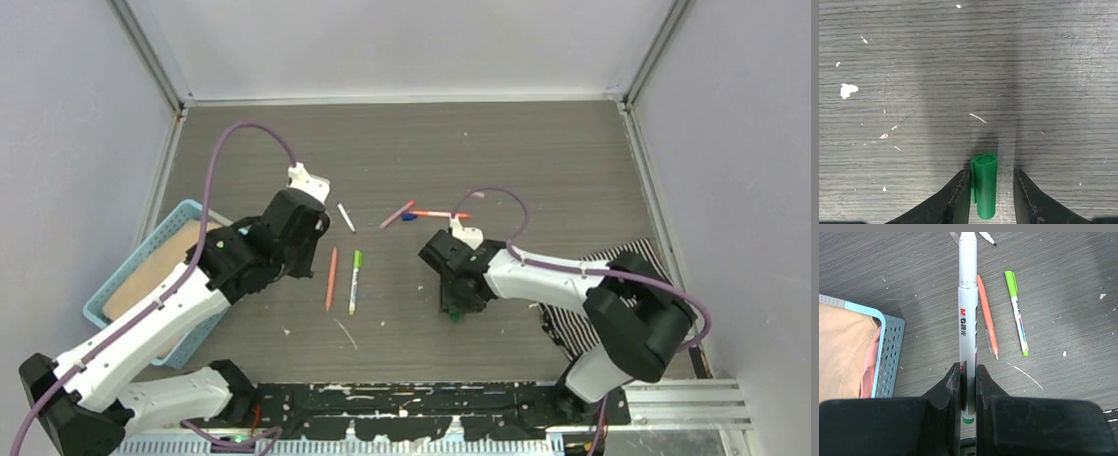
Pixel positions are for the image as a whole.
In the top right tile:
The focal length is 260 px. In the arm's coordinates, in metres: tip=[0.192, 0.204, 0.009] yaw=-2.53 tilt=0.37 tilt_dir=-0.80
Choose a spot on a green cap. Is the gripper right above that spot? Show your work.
Green cap: at (984, 194)
Where the gripper would land: (989, 173)
Error right in the image ≈ -0.002 m
Error up in the image ≈ -0.007 m
Image right, in the arm's axes = (cos(yaw), sin(yaw)) = (cos(-2.53), sin(-2.53)) = (-0.819, -0.574)
Image up, in the arm's axes = (-sin(yaw), cos(yaw)) = (0.574, -0.819)
Move = error right * image right + error up * image up = -0.002 * (-0.819, -0.574) + (-0.007) * (0.574, -0.819) = (-0.002, 0.007) m
Goal = tip + move = (0.192, 0.204) + (-0.002, 0.007) = (0.190, 0.211) m
Length of the move = sqrt((-0.002)^2 + 0.007^2) = 0.007 m
Lined up (within 0.02 m)? 0.007 < 0.02, so yes
